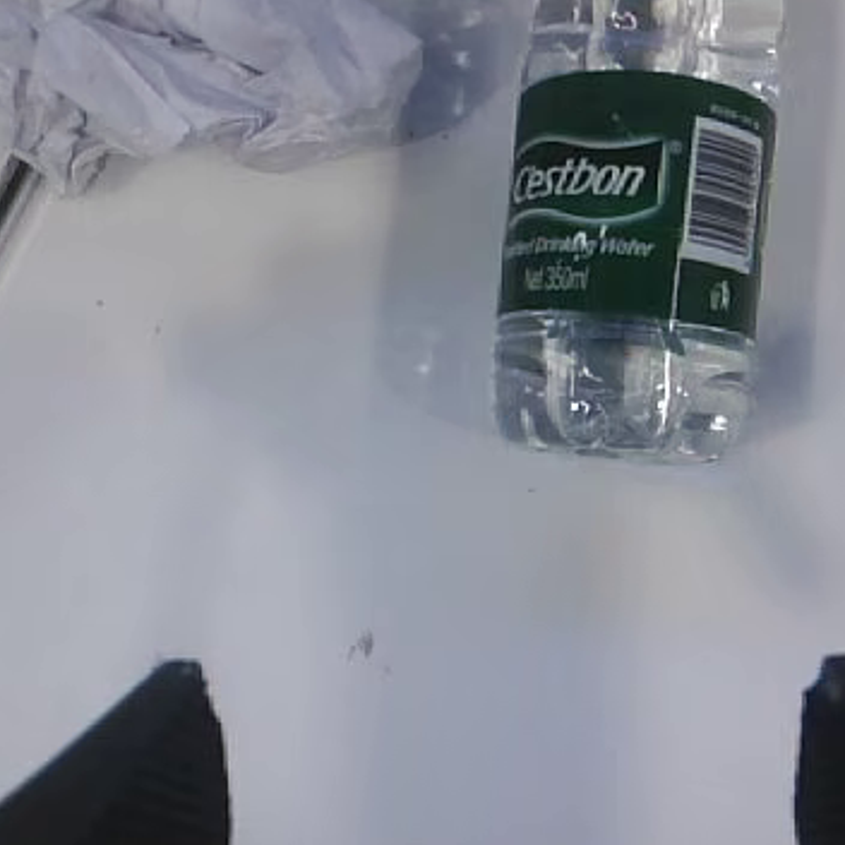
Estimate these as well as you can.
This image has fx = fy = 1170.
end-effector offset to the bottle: right: 3.4 centimeters, up: 2.8 centimeters and forward: 16.1 centimeters
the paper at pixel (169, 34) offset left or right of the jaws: left: 7.9 centimeters
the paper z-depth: 29.7 centimeters
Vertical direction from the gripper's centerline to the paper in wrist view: up
